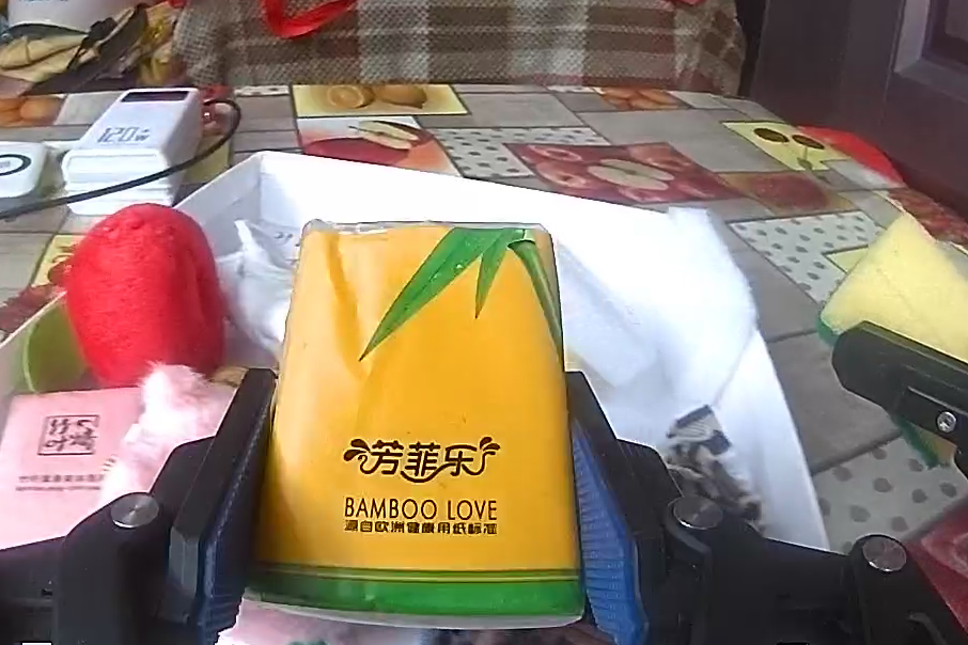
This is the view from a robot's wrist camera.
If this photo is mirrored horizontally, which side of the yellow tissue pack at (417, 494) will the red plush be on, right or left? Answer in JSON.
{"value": "right"}
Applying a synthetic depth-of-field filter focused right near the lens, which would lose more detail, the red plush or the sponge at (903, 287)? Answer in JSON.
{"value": "the red plush"}
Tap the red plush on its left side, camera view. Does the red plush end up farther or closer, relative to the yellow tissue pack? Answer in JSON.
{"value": "closer"}
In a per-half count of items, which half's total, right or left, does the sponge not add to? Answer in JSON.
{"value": "left"}
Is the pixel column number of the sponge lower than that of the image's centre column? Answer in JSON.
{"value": "no"}
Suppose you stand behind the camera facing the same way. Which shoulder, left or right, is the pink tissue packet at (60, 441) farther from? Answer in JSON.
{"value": "right"}
